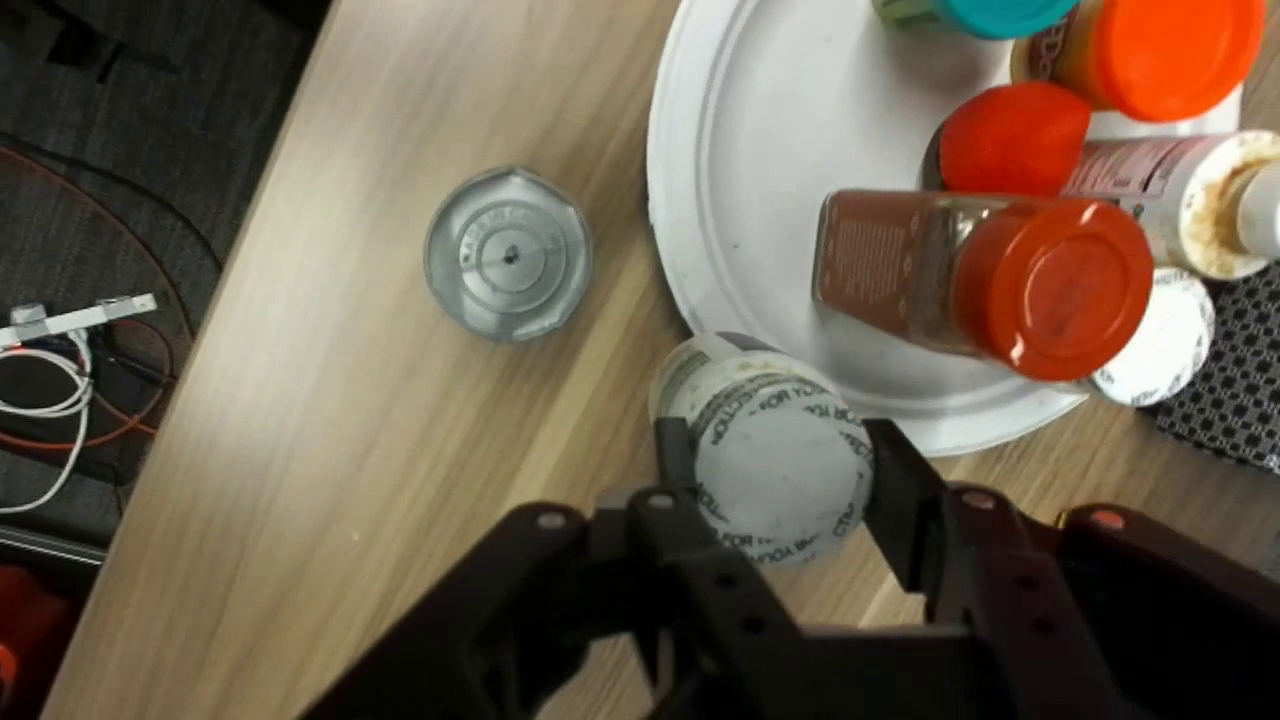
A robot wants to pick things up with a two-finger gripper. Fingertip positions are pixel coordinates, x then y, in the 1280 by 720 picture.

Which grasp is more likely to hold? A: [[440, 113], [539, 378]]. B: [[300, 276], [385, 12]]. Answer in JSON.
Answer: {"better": "A", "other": "misses"}

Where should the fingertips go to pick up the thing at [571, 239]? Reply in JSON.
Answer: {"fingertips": [[399, 223], [617, 265]]}

